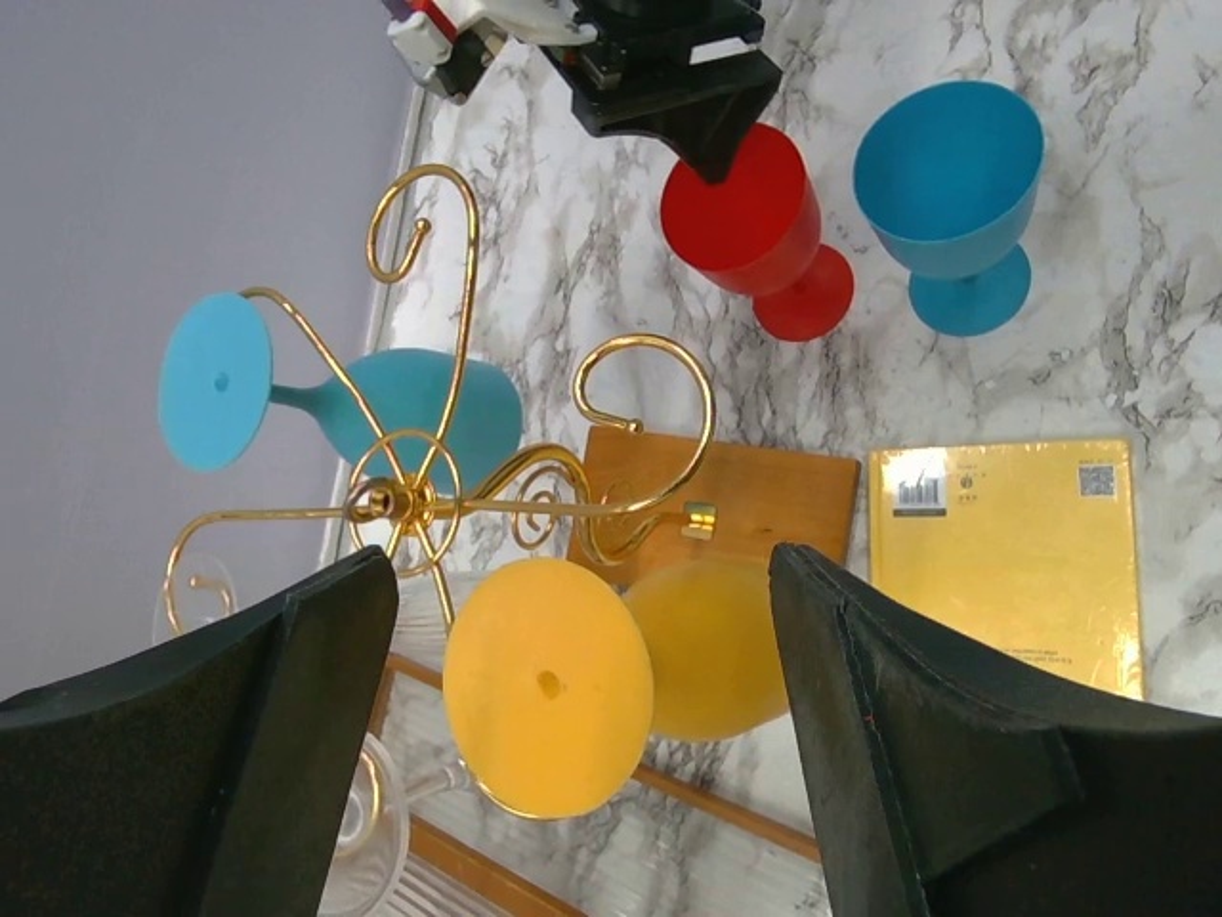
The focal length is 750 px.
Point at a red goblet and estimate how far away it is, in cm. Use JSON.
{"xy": [749, 230], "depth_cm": 40.1}
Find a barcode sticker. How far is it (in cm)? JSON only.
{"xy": [1096, 478], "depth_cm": 43.9}
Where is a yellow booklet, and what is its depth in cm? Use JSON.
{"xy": [1003, 543], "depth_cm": 45.8}
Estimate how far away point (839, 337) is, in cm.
53.5
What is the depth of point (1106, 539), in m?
0.43
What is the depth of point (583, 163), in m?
0.66
